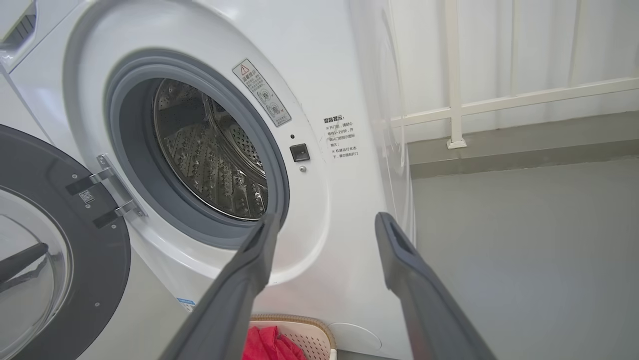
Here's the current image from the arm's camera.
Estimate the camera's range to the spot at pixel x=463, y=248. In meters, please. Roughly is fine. About 0.68 m.
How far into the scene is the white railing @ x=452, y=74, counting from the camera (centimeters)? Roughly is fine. It's about 91 cm away.
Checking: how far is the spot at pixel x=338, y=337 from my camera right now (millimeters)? Its depth is about 468 mm.
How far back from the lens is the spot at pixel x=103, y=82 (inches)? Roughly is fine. I'd estimate 14 in.
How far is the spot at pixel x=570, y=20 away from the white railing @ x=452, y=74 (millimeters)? Somewhere around 382 mm.
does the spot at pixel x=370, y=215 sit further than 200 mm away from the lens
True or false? True
